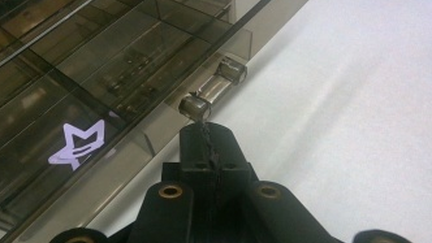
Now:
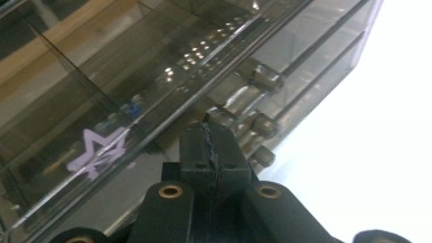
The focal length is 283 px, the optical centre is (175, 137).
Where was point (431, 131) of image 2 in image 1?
[283, 75]
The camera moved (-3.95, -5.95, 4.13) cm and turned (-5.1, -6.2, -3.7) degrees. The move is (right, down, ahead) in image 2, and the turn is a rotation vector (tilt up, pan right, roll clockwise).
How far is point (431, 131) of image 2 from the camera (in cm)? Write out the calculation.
Match in image 1: (283, 75)
Lens distortion: small
Corrected for the turn = (283, 75) rotated by (5.1, 6.2, 3.7) degrees = (328, 53)
Parallax in x = 328 - 431 = -103 px
Pixels from centre = 328 - 175 = 153 px
Depth = (focal length * move right - pixels from centre * move ahead) / parallax = (283 * (-3.95) - 153 * 4.13) / (-103) = (-1117.85 - 631.89) / (-103) = -1749.74 / (-103) = 17.0 cm
